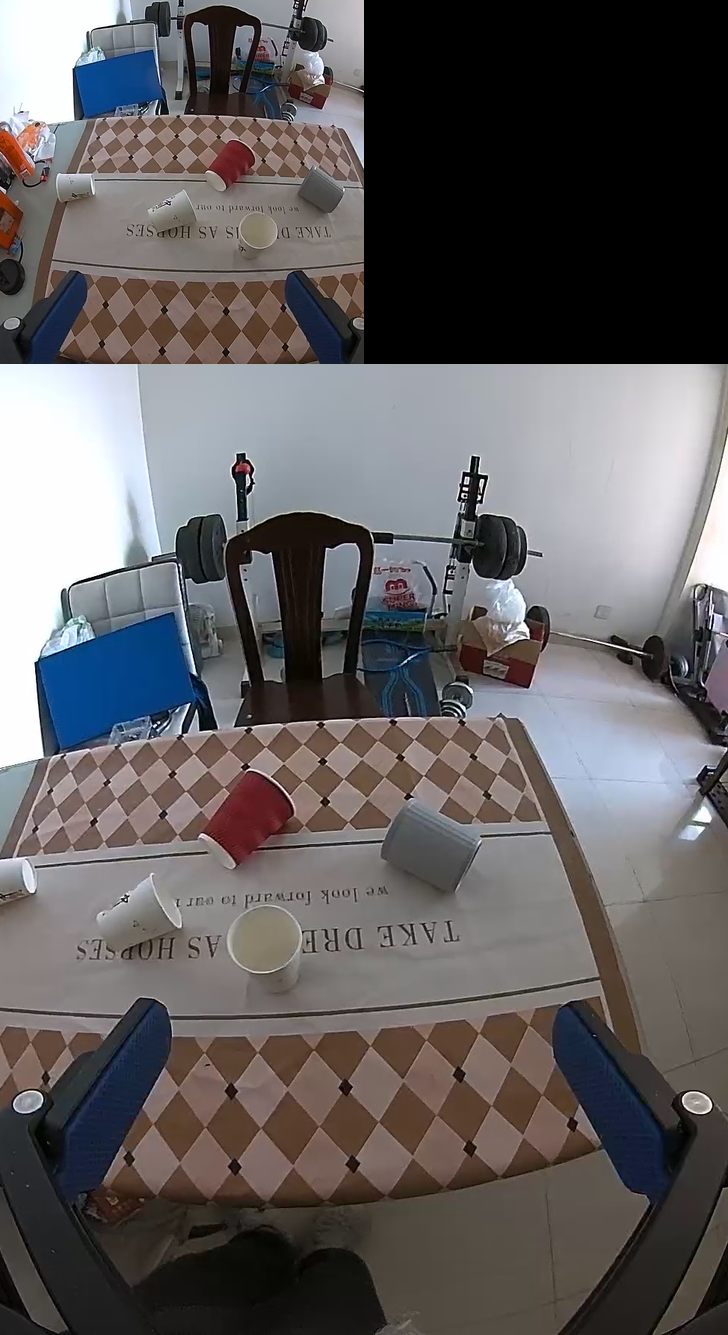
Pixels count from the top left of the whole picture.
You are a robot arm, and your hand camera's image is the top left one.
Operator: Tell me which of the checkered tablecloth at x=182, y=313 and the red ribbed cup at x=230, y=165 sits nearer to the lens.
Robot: The checkered tablecloth.
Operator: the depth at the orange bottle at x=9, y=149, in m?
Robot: 0.537 m or so.
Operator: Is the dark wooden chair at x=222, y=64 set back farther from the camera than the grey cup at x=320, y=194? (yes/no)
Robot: yes
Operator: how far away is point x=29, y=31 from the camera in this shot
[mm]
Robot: Close to 670 mm.
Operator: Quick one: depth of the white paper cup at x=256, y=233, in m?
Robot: 0.472 m.
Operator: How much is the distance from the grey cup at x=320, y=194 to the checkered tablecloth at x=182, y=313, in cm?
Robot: ~41.7 cm
